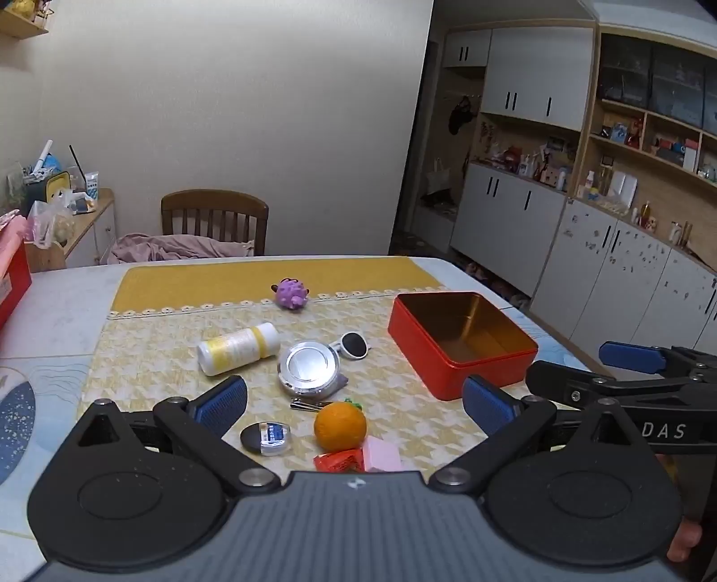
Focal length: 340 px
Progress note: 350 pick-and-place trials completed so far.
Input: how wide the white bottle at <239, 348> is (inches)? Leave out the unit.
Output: 1.8
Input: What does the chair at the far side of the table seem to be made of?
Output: Brown wood
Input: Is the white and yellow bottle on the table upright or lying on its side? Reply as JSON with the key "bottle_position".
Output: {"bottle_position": "lying on its side"}
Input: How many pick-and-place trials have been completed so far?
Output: So far, 350 pick-and-place trials have been completed.
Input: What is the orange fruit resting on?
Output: The orange fruit is resting on the patterned yellow and cream cloth covering the table.
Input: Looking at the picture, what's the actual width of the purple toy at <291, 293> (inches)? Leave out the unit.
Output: 2.3
